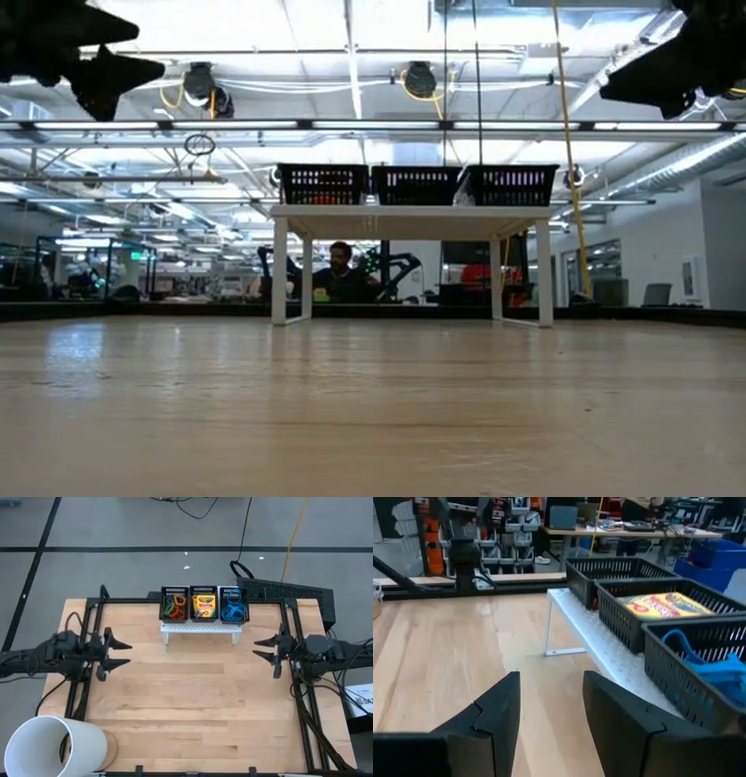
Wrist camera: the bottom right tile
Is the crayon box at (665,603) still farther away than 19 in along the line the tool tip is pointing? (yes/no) No.
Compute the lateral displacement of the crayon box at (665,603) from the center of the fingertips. Right by 16 cm.
